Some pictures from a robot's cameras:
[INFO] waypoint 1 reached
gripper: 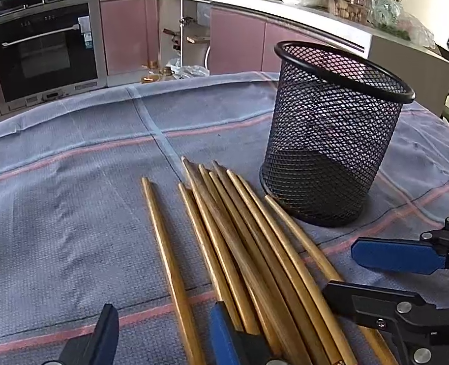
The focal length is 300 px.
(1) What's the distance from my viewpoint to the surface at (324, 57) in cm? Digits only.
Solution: 19.0
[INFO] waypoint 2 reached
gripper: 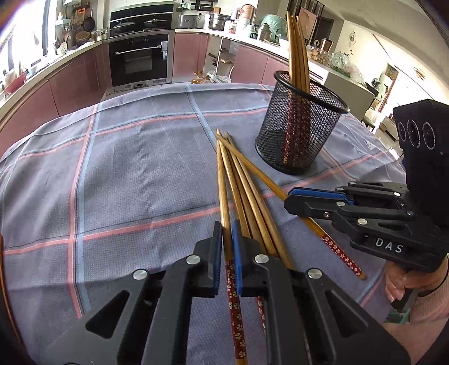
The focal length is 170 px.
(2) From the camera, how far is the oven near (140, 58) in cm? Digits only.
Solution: 147.5
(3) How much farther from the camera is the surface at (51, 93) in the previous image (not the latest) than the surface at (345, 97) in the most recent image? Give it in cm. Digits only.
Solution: 131.8
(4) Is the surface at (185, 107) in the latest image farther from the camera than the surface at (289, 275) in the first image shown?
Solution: yes
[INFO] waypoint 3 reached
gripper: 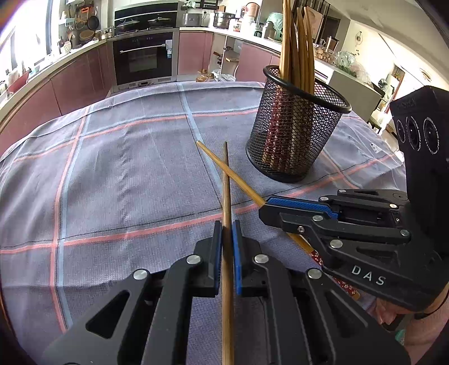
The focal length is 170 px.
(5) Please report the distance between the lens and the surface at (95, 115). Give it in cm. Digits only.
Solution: 18.9
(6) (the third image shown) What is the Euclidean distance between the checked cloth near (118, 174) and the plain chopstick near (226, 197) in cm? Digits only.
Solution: 10.4
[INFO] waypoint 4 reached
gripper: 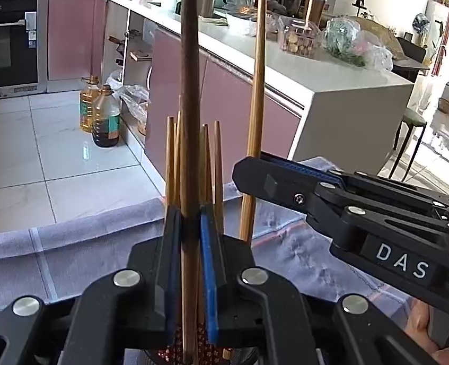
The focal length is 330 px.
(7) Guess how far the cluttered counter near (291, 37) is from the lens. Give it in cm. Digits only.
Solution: 90.2
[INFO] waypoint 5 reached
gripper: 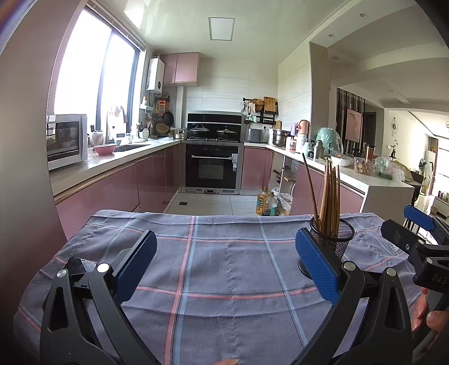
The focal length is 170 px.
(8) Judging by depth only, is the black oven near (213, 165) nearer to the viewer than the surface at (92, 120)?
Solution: no
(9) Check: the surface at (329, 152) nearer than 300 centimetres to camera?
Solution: yes
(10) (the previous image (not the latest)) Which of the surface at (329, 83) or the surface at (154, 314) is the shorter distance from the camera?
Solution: surface at (154, 314)
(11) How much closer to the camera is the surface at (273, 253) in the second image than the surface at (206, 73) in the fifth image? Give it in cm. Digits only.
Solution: 231.9
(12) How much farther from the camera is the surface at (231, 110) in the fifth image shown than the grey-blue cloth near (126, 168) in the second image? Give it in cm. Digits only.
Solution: 249.5
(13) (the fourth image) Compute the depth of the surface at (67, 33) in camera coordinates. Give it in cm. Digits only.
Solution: 184.9
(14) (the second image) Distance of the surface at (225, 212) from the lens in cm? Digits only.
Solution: 13.0
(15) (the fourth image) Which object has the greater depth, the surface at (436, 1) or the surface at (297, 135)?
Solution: surface at (436, 1)
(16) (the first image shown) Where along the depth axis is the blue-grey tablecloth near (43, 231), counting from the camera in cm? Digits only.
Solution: 14.8
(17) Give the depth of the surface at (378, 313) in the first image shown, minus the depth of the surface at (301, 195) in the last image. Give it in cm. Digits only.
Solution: -121.9
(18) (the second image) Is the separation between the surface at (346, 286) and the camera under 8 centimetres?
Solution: no
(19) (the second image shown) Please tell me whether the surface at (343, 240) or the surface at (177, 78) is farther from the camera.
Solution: surface at (177, 78)
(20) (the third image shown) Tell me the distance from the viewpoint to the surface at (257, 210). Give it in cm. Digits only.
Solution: 14.1
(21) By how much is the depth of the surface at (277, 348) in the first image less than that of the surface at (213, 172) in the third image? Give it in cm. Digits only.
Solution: 4.8
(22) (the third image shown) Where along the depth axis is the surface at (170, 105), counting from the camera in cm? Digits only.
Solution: 21.9
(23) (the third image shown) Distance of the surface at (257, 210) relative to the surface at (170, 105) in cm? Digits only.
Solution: 18.6
